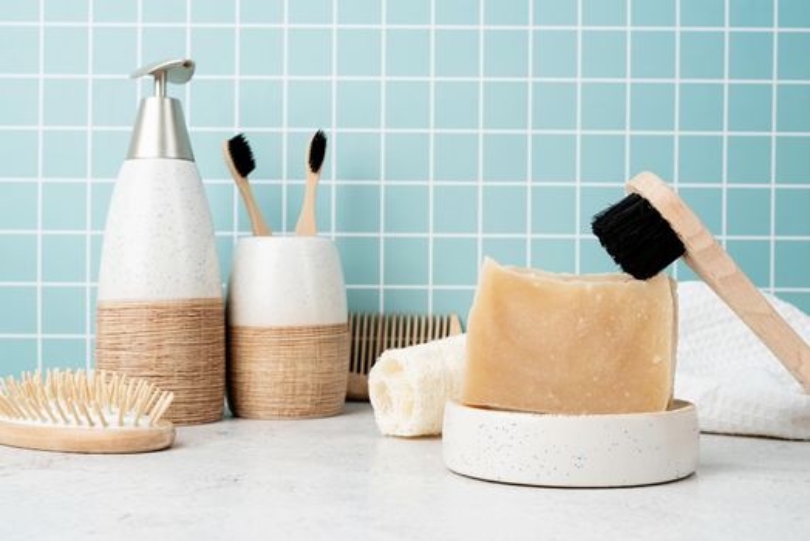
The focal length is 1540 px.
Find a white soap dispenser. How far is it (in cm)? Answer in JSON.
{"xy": [164, 263], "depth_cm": 89.0}
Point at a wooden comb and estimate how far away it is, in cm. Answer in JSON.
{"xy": [388, 339], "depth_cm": 103.1}
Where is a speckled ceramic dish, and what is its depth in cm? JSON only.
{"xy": [572, 447], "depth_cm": 71.6}
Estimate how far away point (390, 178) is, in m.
1.051
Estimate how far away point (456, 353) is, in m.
0.864
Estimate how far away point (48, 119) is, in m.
1.048
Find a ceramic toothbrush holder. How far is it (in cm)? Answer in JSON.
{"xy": [286, 330], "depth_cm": 91.7}
